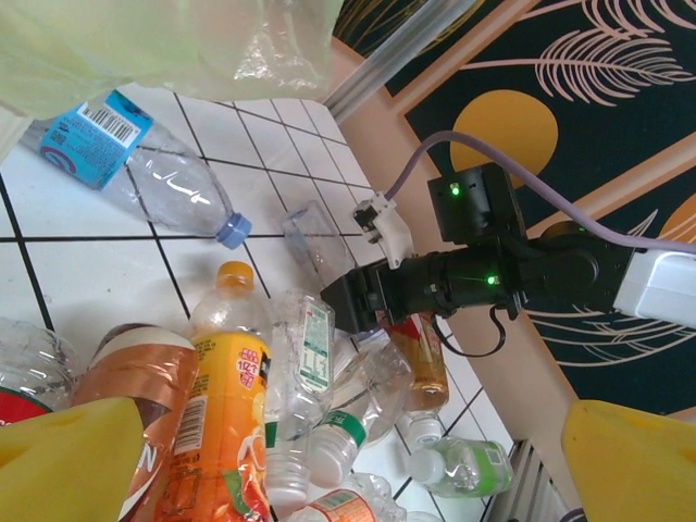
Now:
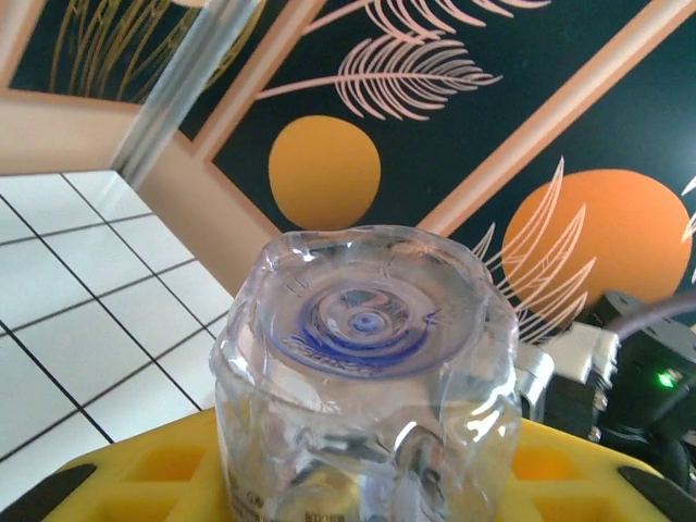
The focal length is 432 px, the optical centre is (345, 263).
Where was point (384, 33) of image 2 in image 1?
[593, 26]
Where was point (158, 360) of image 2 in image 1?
[344, 236]
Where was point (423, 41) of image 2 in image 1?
[630, 37]
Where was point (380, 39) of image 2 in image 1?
[588, 32]
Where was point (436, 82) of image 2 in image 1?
[632, 74]
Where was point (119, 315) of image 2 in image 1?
[323, 196]
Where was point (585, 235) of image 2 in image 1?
out of view
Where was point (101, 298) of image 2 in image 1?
[315, 179]
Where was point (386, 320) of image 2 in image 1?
out of view
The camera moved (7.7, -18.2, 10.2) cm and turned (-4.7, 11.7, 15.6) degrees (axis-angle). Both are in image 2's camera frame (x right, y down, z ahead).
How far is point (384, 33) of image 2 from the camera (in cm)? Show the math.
Same point in image 1: (593, 26)
Lens distortion: small
Corrected for the turn = (593, 26) rotated by (4.7, -11.7, -15.6) degrees = (424, -48)
Shift in y = -48 - 33 = -81 px
Pixels from centre = -48 - 263 = -311 px
Depth = (focal length * move down - pixels from centre * move ahead) / shift = (432 * (-18.2) - (-311) * 10.2) / (-81) = (-7862.4 - (-3172.2)) / (-81) = -4690.2 / (-81) = 57.9 cm
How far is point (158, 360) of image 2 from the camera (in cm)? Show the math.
Same point in image 1: (344, 236)
Lens distortion: small
Corrected for the turn = (344, 236) rotated by (4.7, -11.7, -15.6) degrees = (243, 213)
Shift in y = 213 - 360 = -147 px
Pixels from centre = 213 - 263 = -50 px
Depth = (focal length * move down - pixels from centre * move ahead) / shift = (432 * (-18.2) - (-50) * 10.2) / (-147) = (-7862.4 - (-510)) / (-147) = -7352.4 / (-147) = 50.0 cm
